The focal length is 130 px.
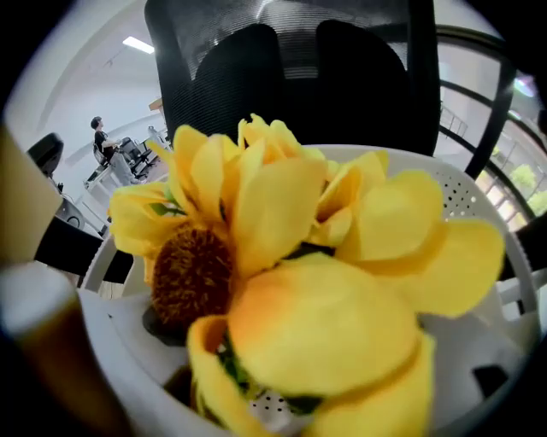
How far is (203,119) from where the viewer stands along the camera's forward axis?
15.9 centimetres

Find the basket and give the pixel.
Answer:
[483,201]

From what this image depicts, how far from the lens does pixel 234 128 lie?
15.8 cm

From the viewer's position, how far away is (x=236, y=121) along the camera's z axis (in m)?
0.158

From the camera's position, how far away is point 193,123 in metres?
0.160

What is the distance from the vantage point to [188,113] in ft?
0.494
